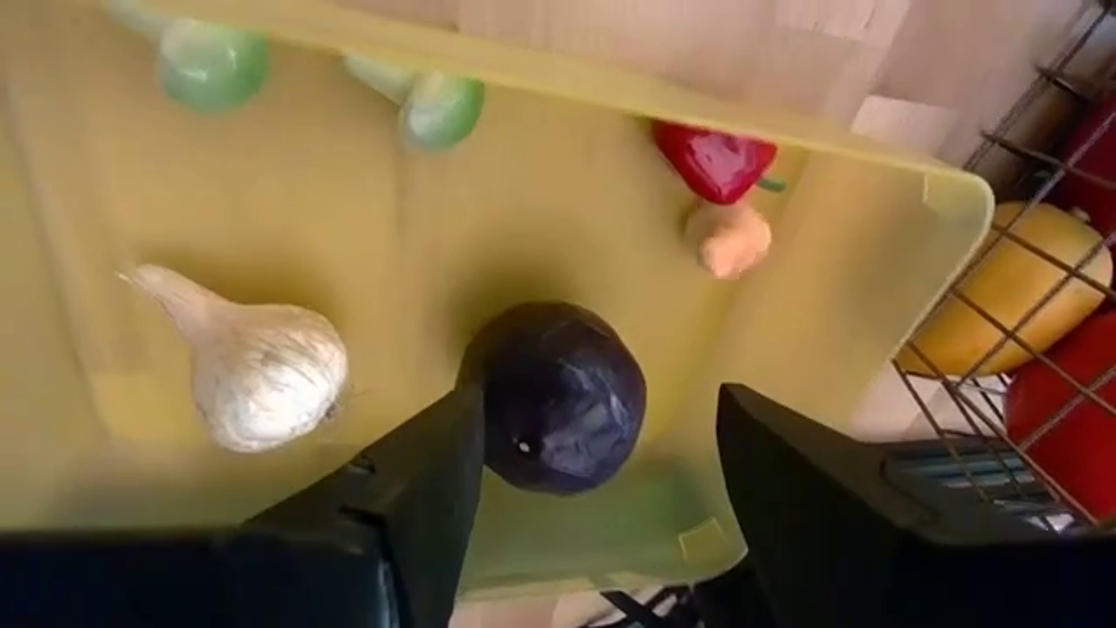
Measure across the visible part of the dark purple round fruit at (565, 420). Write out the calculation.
Physical size ≈ 7.2 cm
Opposite edges: (525, 304), (589, 491)
Size in the image = √((589 − 525)² + (491 − 304)²) = 198 px
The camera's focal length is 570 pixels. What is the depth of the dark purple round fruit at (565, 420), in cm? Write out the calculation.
Distance from the camera = focal length × physical size / size in the image = 570 × 7.2 / 198 = 20.7 cm
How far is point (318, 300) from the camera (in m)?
0.199
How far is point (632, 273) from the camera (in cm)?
22.5
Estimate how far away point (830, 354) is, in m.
0.202
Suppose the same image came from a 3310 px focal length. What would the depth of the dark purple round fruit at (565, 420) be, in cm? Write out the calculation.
Distance from the camera = focal length × physical size / size in the image = 3310 × 7.2 / 198 = 120.4 cm
